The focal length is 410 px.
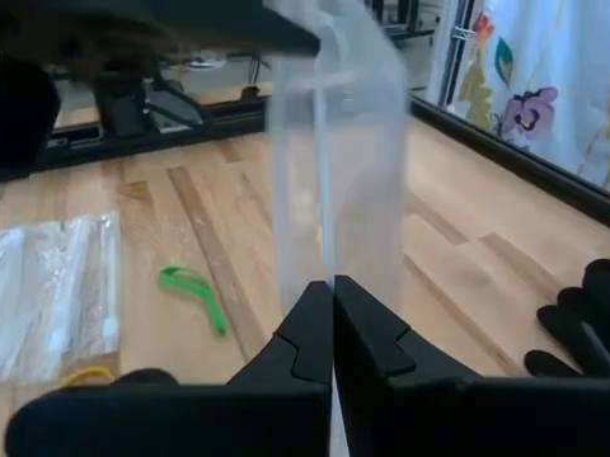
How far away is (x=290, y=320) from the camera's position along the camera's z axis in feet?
0.26

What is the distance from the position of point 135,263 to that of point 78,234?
0.07 m

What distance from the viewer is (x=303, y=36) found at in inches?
3.75

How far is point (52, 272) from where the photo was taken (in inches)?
12.00

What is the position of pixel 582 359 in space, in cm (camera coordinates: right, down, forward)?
(16.2, 7.7, 24.6)

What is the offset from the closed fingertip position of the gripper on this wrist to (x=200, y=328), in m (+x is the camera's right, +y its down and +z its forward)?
(-0.075, 0.047, 0.158)

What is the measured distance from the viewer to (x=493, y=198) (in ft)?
1.32

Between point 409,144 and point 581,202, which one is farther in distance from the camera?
point 409,144

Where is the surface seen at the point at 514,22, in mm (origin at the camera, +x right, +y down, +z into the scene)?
(616, -610, 1232)

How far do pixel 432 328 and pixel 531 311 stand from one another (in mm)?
72

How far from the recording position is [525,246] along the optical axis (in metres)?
0.34

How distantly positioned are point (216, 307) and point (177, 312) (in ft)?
0.09

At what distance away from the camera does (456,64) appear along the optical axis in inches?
59.26

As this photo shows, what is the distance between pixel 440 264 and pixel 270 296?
13.4 centimetres

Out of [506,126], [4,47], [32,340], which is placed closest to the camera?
[4,47]

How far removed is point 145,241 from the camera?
33.8cm

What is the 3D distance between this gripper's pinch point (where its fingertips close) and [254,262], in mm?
216

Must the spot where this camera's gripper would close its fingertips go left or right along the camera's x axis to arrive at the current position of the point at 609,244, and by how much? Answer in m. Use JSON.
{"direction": "right", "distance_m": 0.243}

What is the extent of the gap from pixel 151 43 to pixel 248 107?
0.45m

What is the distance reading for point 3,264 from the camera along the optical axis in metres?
0.31

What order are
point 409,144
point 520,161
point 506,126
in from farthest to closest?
point 506,126
point 409,144
point 520,161

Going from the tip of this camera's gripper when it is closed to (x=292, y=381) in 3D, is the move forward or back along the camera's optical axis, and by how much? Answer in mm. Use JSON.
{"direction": "back", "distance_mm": 52}

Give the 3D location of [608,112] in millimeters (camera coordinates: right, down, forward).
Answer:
(770, -295, 1069)

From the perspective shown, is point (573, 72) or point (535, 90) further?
point (535, 90)

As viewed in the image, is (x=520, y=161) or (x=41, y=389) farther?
(x=520, y=161)

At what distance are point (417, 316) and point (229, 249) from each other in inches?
6.01

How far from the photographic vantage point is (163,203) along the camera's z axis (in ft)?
1.26
